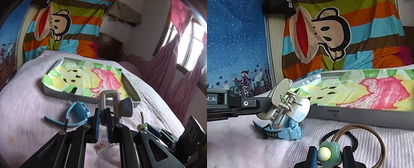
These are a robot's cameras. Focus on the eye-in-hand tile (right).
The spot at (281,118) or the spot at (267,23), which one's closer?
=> spot at (281,118)
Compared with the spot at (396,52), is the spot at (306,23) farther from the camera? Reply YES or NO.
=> YES
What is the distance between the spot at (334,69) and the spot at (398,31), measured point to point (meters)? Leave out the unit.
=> 0.81
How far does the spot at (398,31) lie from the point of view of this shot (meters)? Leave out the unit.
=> 1.27
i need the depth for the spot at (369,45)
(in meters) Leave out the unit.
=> 1.34
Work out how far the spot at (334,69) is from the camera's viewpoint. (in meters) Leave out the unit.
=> 1.41
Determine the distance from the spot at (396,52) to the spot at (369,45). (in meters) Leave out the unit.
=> 0.27
